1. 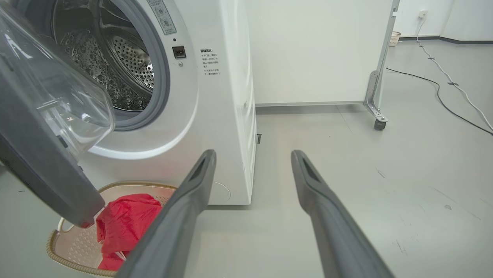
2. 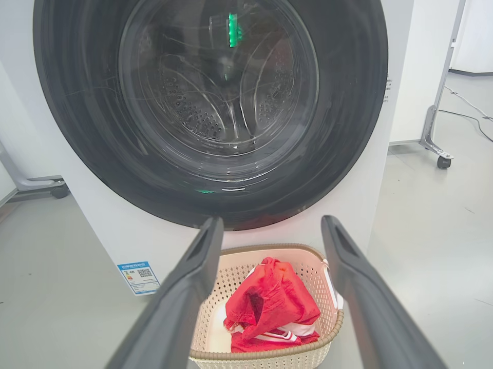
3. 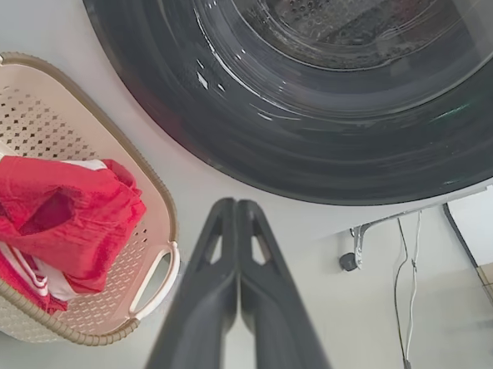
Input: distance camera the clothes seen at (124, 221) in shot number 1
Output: The estimated depth of the clothes seen at (124, 221) in shot number 1 from the camera is 0.387 meters.
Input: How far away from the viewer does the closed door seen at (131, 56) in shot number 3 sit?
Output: The distance from the camera to the closed door seen at (131, 56) in shot number 3 comes out to 0.405 meters.
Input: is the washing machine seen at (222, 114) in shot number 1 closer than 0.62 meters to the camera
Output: yes
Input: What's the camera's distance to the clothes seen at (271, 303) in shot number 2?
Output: The clothes seen at (271, 303) in shot number 2 sits 0.391 meters from the camera.
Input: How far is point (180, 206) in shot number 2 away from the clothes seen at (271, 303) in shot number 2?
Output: Going straight from point (180, 206) in shot number 2 to the clothes seen at (271, 303) in shot number 2 covers 0.234 meters.
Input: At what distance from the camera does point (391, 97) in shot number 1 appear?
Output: Point (391, 97) in shot number 1 appears at a camera distance of 1.155 meters.
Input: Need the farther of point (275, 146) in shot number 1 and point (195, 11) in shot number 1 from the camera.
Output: Of point (275, 146) in shot number 1 and point (195, 11) in shot number 1, the more remote from the camera is point (275, 146) in shot number 1.
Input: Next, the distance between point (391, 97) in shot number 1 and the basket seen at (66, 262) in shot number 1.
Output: The segment joining point (391, 97) in shot number 1 and the basket seen at (66, 262) in shot number 1 has a length of 1.570 meters.
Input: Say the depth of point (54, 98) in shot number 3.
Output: Seen from the camera, point (54, 98) in shot number 3 lies at a depth of 0.452 meters.
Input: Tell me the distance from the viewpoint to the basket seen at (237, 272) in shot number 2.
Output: The basket seen at (237, 272) in shot number 2 sits 0.551 meters from the camera.
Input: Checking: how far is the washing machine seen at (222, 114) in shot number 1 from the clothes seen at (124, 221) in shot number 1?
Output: distance from the washing machine seen at (222, 114) in shot number 1 to the clothes seen at (124, 221) in shot number 1 is roughly 0.306 meters
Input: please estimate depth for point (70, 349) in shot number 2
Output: The z-distance from the camera to point (70, 349) in shot number 2 is 0.476 meters.
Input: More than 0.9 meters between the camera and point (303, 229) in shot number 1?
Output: no
